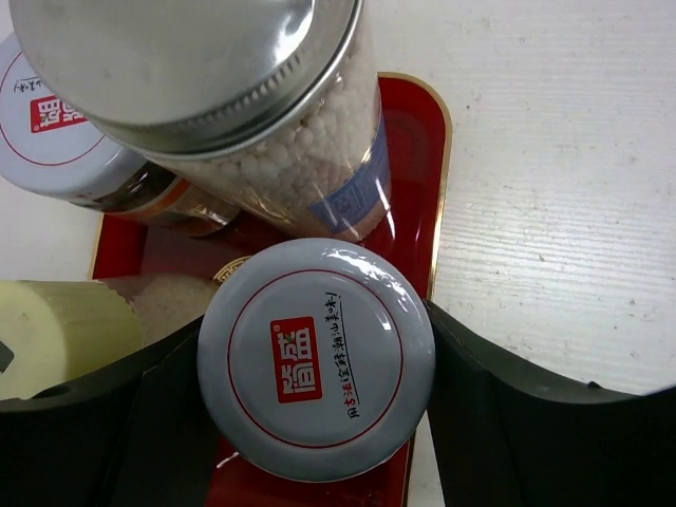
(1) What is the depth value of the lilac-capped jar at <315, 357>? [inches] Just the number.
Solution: 3.9
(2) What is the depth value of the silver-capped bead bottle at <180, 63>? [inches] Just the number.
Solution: 2.4
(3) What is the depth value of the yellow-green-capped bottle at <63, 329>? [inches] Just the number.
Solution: 4.2
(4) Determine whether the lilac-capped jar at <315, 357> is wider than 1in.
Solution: Yes
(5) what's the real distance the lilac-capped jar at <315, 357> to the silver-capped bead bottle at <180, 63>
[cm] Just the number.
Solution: 6.7
